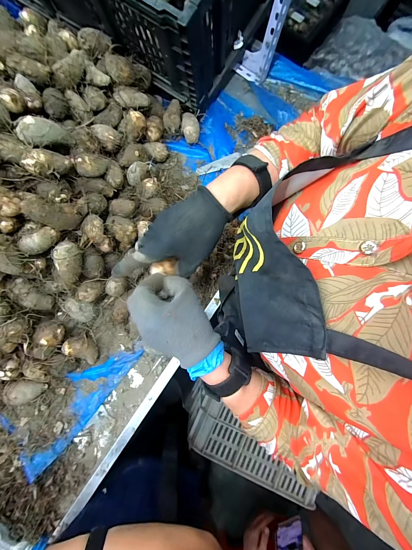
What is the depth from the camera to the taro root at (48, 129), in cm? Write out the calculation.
Edges: (15, 130), (73, 139)
Physical size parallel to the image plane ≈ 9.7 cm
Size in pixels = √((73 − 15)² + (139 − 130)²) = 59 px
Focal length ≈ 240 px
Depth = focal length × physical size / size in pixels = 240 × 9.7 / 59 = 39.5 cm
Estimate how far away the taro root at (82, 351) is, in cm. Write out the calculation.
Edges: (62, 343), (98, 357)
Physical size parallel to the image plane ≈ 7.3 cm
Size in pixels = √((98 − 62)² + (357 − 343)²) = 39 px
Depth = focal length × physical size / size in pixels = 240 × 7.3 / 39 = 44.9 cm
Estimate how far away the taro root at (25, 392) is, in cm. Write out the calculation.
Edges: (2, 397), (47, 385)
Physical size parallel to the image plane ≈ 8.8 cm
Size in pixels = √((47 − 2)² + (397 − 385)²) = 47 px
Depth = focal length × physical size / size in pixels = 240 × 8.8 / 47 = 44.9 cm
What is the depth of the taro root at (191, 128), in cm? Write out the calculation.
Edges: (190, 113), (190, 144)
Physical size parallel to the image plane ≈ 7.1 cm
Size in pixels = 144 − 113 = 31 px
Depth = focal length × physical size / size in pixels = 240 × 7.1 / 31 = 55.0 cm
